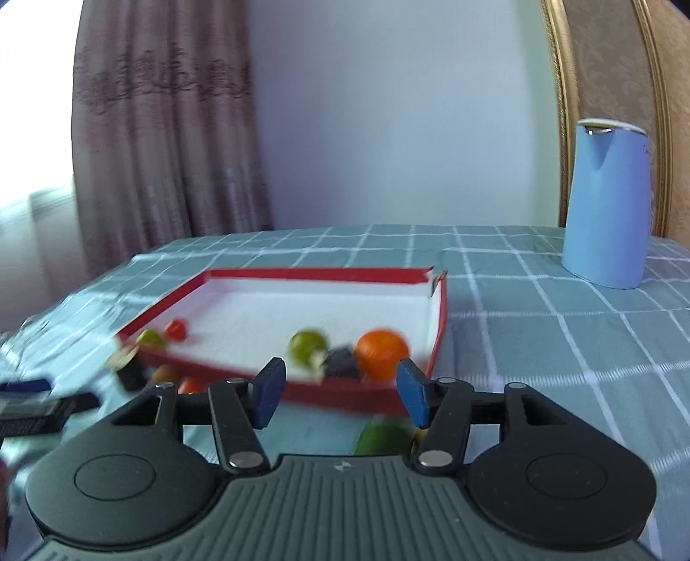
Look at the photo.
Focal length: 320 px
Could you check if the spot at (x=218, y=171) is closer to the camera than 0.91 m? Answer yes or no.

No.

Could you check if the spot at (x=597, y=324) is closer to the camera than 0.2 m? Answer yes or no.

No.

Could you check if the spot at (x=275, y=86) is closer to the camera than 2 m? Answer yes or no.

Yes.

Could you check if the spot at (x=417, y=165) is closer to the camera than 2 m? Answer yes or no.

Yes.

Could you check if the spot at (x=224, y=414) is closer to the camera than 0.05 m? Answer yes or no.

No.

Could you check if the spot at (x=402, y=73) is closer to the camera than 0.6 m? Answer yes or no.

No.

